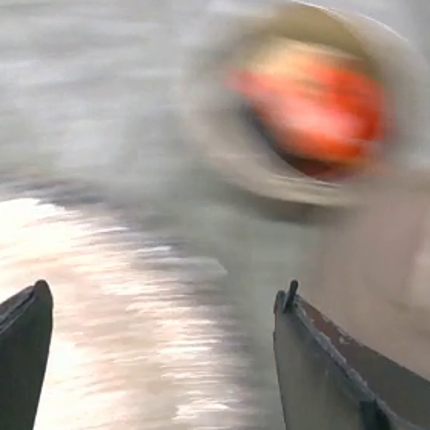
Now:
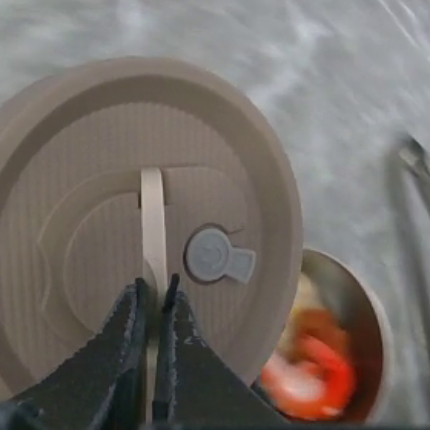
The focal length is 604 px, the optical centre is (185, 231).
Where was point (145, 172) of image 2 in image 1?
out of view
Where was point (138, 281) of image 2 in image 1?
moved
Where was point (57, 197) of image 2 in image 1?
out of view
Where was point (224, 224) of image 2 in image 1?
out of view
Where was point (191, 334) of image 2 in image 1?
on the gripper
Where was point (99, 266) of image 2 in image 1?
out of view
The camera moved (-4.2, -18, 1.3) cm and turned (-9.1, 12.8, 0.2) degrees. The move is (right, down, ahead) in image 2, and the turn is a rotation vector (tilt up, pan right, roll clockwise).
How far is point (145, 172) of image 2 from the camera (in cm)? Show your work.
In image 1: out of view, so can't triangulate
Estimated depth ≈ 16.7 cm
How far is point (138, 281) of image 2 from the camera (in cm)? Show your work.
In image 1: it moved, so can't triangulate
Estimated depth ≈ 15.0 cm
